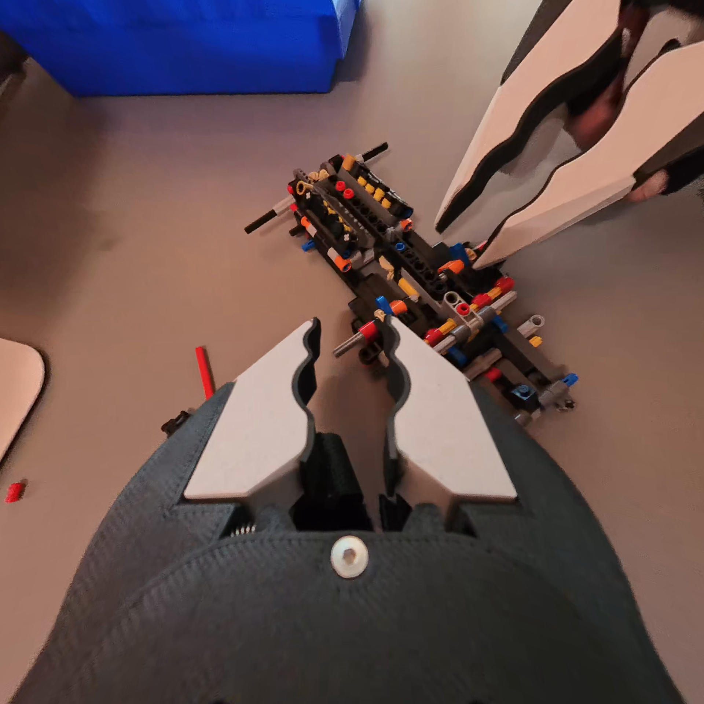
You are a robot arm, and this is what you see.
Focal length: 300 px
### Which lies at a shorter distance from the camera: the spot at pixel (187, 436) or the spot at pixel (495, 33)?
The spot at pixel (187, 436).

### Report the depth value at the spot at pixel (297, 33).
Approximately 8.4 in.

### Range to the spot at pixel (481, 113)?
Approximately 8.9 in.

